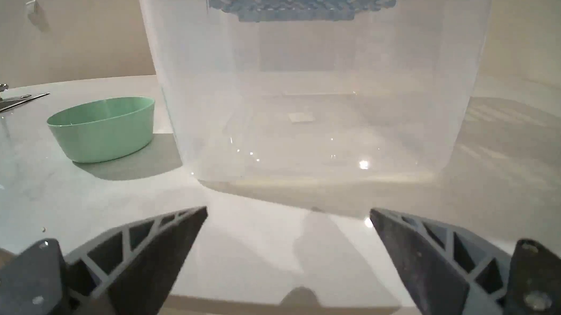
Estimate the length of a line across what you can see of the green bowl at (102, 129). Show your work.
True size: about 10.0 cm
Edges: (57, 141), (153, 118)
Apparent size = sqrt((153 - 57)^2 + (141 - 118)^2) = 99 px
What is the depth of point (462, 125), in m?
0.34
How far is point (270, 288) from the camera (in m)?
0.12
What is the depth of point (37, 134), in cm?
33.5
